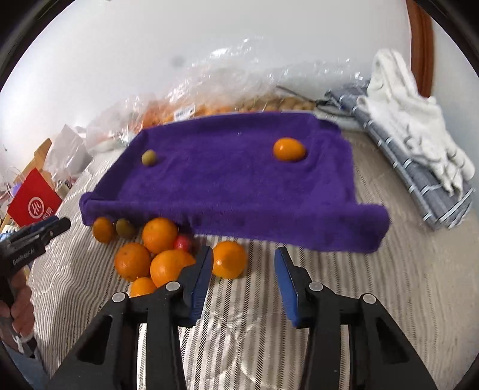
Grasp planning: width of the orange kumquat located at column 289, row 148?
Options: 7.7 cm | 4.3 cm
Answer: 4.3 cm
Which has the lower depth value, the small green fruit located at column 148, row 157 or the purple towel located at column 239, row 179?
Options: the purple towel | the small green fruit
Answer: the purple towel
